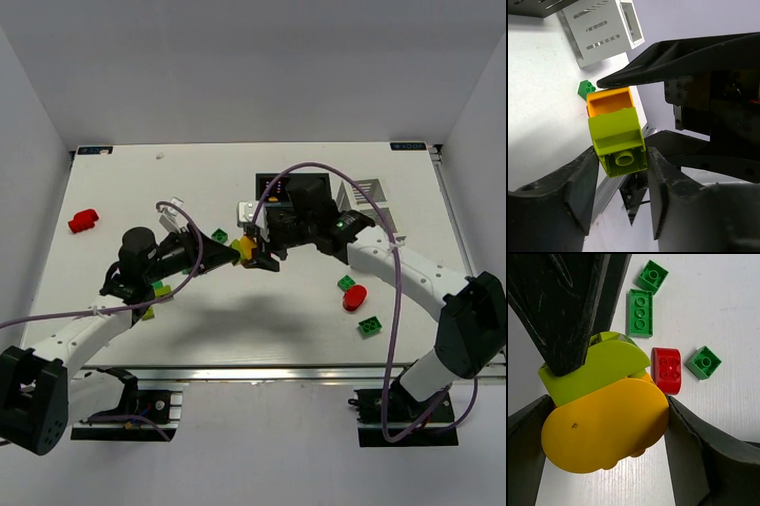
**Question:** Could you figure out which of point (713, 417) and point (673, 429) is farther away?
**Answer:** point (713, 417)

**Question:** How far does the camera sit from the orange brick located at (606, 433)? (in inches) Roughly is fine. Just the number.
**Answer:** 5

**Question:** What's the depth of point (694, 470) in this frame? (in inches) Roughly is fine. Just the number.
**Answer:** 4

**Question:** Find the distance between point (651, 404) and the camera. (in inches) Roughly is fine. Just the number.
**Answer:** 5

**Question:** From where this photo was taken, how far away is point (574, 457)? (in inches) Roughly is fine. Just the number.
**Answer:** 5

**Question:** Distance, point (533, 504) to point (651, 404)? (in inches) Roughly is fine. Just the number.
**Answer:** 3

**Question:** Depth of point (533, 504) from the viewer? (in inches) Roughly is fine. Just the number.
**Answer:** 5

